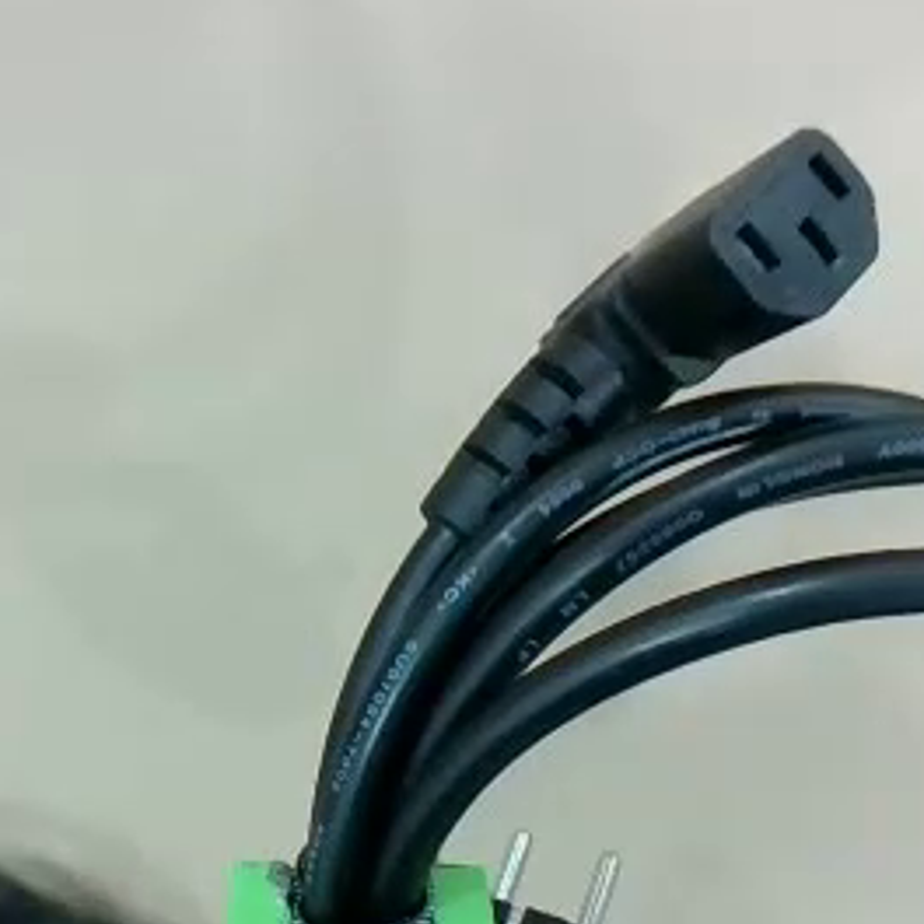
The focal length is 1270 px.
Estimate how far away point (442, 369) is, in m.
0.27
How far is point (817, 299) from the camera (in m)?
0.11
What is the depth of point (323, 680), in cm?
28.8
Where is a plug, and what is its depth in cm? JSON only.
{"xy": [768, 246], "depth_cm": 11.0}
